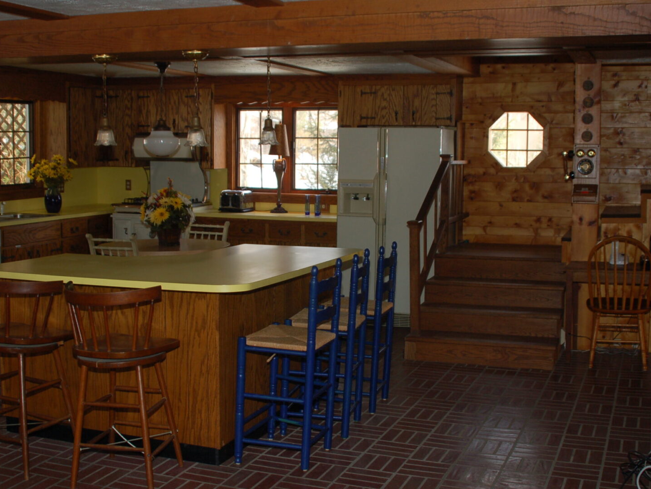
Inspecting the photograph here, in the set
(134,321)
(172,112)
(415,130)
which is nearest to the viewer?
(134,321)

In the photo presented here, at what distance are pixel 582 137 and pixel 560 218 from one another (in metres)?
1.58

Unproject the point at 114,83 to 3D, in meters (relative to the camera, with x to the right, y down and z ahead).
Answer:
(-2.36, -1.80, 8.54)

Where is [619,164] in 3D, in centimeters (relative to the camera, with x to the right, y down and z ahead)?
(269, -73, 707)

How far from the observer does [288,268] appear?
4.20 metres

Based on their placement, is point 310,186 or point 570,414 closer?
point 570,414

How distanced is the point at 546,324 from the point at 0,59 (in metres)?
4.34

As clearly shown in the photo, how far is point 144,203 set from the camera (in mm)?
5944

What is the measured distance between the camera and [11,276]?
3.96 meters

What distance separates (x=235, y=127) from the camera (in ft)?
28.3

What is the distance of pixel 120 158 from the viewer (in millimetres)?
8476

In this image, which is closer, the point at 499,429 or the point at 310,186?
the point at 499,429

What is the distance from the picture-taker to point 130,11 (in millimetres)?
4538

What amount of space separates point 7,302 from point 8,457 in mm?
870

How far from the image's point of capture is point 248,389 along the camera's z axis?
415cm

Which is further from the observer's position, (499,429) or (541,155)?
(541,155)

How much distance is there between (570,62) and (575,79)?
1.50m

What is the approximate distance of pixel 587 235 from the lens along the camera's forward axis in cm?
617

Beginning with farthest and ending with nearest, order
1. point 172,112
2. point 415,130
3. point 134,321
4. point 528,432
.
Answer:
point 172,112 > point 415,130 > point 528,432 > point 134,321

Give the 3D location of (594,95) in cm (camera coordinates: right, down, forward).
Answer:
(207, -114, 593)

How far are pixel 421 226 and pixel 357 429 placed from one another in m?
1.99

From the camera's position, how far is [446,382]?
534cm

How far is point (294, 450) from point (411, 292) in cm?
220
